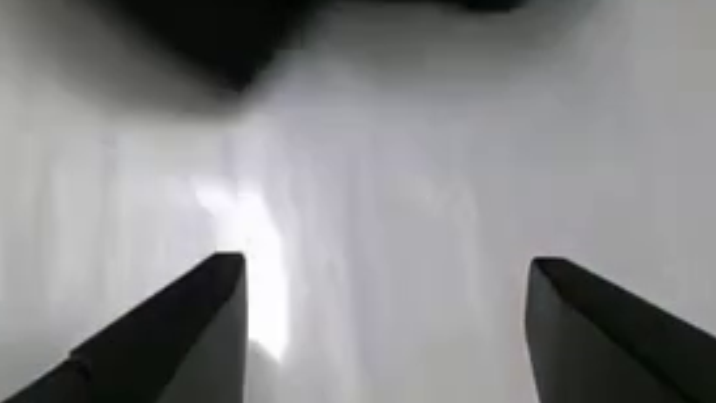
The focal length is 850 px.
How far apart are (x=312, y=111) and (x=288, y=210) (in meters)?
0.023

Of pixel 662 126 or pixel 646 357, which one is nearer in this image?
pixel 646 357

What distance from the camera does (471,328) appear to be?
0.624ft

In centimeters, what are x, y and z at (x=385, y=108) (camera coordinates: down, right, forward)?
(-2.1, 0.6, 19.3)

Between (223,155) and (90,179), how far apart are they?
0.028m

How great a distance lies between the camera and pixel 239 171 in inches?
6.87

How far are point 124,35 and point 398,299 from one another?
0.080 metres

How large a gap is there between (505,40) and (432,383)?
0.286 feet

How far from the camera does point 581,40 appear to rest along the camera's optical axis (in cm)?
22.5

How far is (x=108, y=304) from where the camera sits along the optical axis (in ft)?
0.513

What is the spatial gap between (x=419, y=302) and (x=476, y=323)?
1.5cm

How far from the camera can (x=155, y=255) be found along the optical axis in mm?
163

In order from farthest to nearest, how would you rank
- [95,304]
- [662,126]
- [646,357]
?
[662,126]
[95,304]
[646,357]

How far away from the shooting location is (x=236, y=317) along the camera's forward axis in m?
0.094

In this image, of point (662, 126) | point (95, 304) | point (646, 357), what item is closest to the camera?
point (646, 357)

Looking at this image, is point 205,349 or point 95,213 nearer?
point 205,349

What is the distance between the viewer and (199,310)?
8.7cm

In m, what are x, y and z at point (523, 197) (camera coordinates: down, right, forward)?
(-0.001, 0.039, 0.205)

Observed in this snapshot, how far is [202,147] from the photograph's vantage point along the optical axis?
0.172 meters

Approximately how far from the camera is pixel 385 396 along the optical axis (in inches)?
6.98

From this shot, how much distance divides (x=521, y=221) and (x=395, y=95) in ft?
0.137

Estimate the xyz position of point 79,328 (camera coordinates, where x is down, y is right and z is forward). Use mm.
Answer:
(23, -51, 154)

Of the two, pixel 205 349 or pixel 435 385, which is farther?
pixel 435 385
